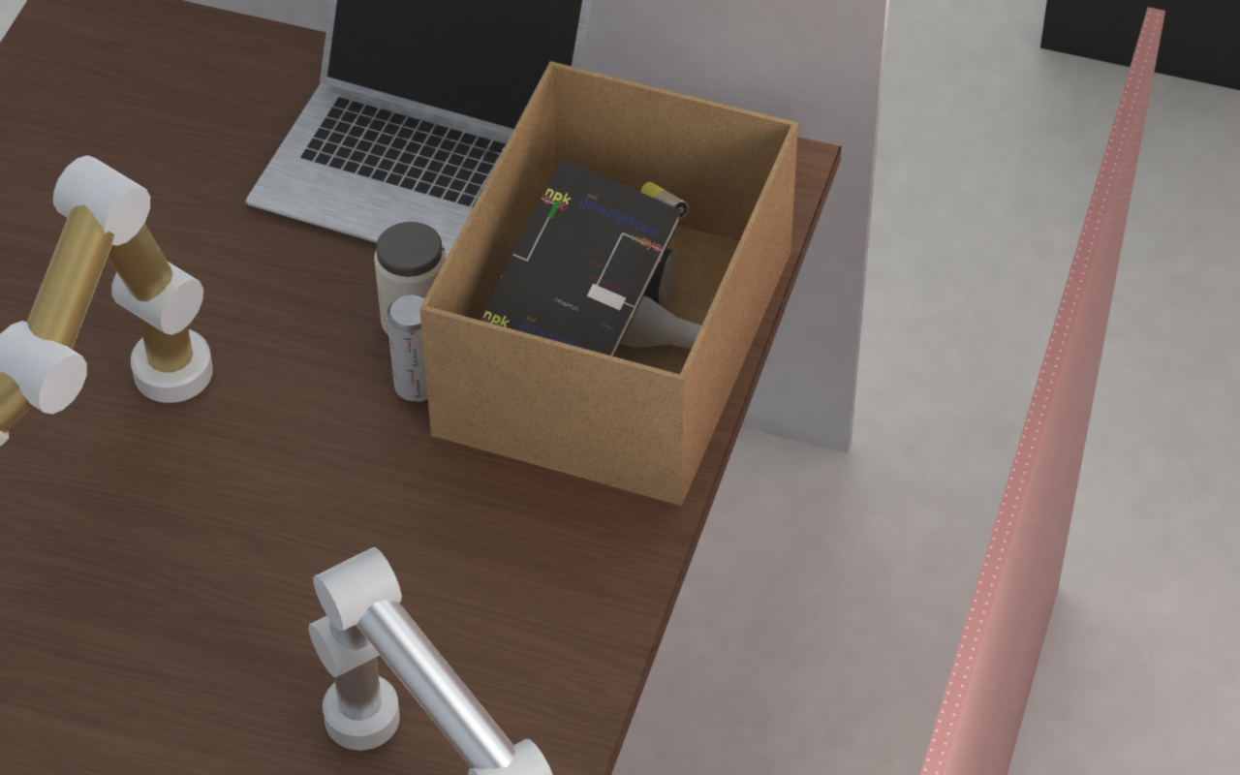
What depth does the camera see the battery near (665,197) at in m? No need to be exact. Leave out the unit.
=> 3.4
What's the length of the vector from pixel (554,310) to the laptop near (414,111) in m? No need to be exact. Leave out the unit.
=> 0.5
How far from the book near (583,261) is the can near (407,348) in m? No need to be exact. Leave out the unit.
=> 0.2
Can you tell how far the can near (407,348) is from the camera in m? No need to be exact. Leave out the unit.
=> 3.3
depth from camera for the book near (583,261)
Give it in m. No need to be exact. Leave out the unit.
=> 3.3
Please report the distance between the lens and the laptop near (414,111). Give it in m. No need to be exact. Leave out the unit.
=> 3.7
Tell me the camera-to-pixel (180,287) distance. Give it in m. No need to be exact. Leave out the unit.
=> 3.3
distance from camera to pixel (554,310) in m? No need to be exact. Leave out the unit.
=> 3.3
